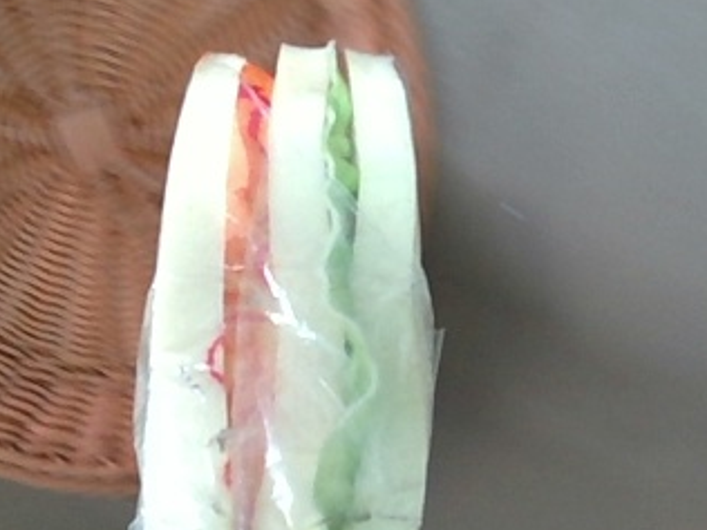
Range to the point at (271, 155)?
The camera is 6.2in from the point at (271, 155).

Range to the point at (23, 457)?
The camera is 14.4in from the point at (23, 457).

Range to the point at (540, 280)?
The camera is 14.6in from the point at (540, 280).

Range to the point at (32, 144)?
The camera is 15.2in from the point at (32, 144).

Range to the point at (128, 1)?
The camera is 14.3in from the point at (128, 1).

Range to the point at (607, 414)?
The camera is 14.8in from the point at (607, 414).

